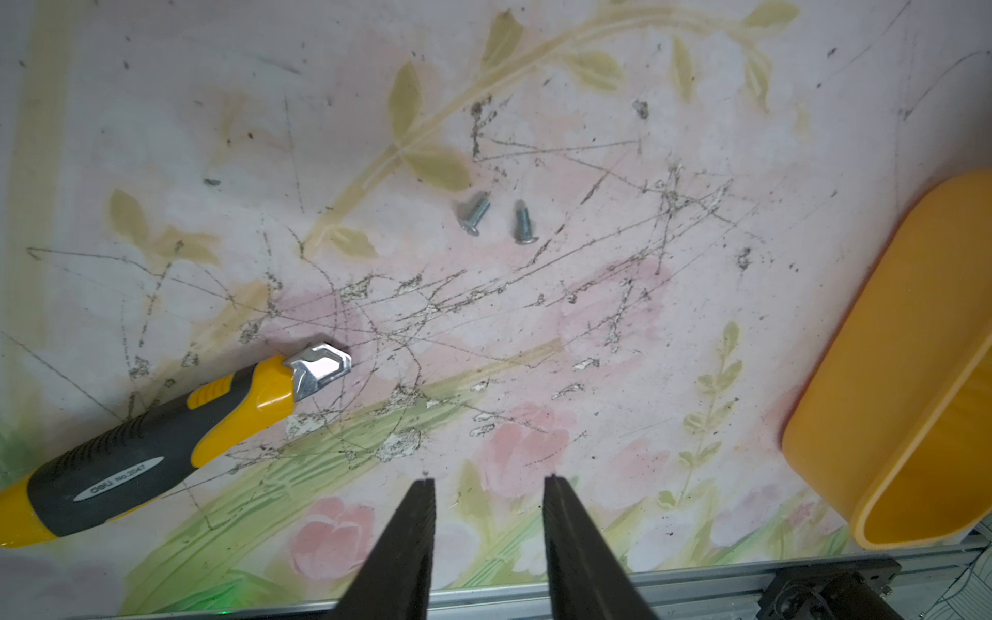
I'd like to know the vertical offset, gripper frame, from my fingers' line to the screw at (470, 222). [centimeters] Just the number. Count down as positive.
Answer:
-4.7
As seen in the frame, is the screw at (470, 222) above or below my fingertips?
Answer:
above
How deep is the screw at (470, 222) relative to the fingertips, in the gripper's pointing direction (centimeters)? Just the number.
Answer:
9.5
